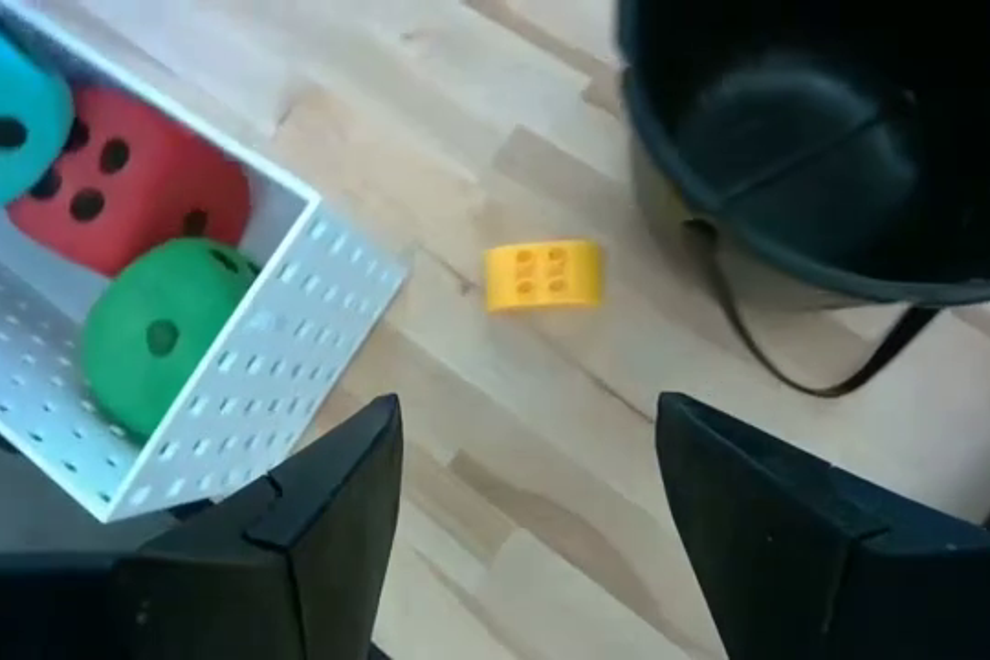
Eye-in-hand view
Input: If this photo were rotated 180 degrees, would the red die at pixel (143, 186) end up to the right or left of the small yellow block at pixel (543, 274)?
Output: right
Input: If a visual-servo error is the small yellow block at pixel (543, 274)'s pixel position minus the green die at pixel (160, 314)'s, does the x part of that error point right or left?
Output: right
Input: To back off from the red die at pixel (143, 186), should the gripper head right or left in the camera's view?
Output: right
